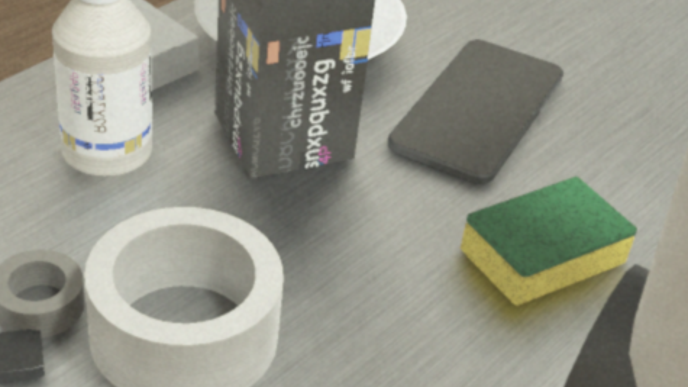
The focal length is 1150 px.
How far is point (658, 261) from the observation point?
0.310m

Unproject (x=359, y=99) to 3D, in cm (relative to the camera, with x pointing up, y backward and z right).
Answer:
(6.0, -73.7, 1.0)

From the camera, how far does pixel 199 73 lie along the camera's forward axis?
2.723 ft

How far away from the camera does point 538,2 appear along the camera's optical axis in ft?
3.128

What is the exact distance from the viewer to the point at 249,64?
700mm

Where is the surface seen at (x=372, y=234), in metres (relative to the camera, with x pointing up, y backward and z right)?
(-0.025, -0.713, 0.018)

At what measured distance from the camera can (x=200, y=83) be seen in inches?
32.30

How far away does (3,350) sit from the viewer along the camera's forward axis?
598 millimetres

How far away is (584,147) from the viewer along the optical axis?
2.641 feet

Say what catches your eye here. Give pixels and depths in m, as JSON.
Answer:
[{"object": "plug", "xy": [9, 357], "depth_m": 0.594}, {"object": "bottle", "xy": [103, 74], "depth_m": 0.682}, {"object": "box", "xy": [296, 2], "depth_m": 0.669}]

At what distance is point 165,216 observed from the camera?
63.4 centimetres
